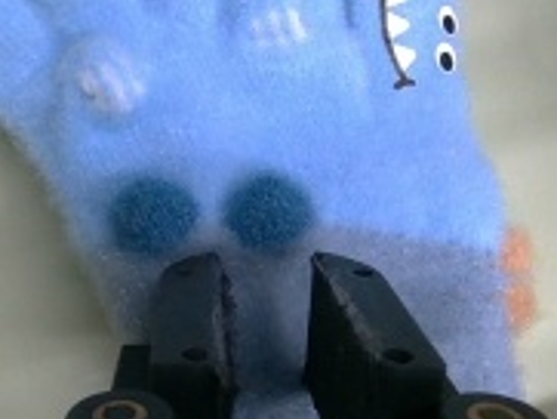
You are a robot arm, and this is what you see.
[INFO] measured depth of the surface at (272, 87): 9.7 cm.
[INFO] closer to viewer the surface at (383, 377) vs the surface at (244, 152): The surface at (383, 377).
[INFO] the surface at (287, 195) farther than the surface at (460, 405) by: 2.2 cm.
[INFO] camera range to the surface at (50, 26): 10.6 cm.
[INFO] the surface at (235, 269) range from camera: 9.1 cm.
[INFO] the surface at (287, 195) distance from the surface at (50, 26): 4.8 cm.
